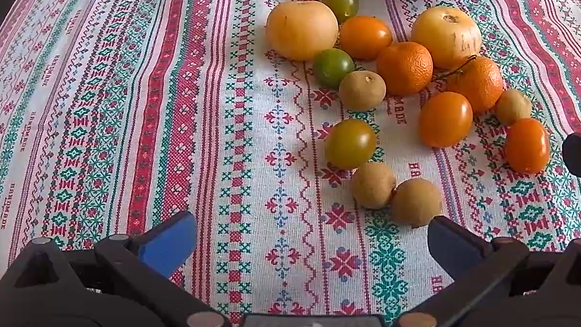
Does a 1.7 cm opening suffice to grasp the green tomato at (x=351, y=141) across its width? Write 1 for yes and 0 for no.
0
what is distance between the green tomato at (x=351, y=141) and the cloth at (x=131, y=94)
Around 17.3 cm, point to point.
